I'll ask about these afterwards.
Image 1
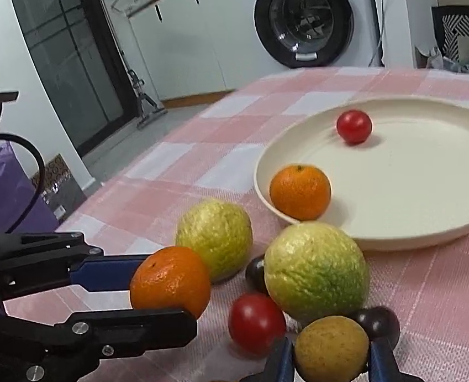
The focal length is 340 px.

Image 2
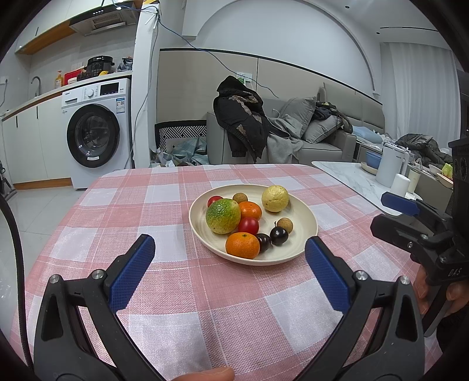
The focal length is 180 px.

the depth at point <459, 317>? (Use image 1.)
127 mm

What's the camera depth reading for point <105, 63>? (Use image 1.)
2282 mm

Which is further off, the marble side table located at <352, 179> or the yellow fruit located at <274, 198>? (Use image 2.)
The marble side table

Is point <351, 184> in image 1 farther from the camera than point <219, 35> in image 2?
No

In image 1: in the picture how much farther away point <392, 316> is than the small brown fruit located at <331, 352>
27 mm

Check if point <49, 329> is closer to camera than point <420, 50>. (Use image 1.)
Yes

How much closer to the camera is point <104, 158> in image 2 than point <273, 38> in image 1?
397 mm

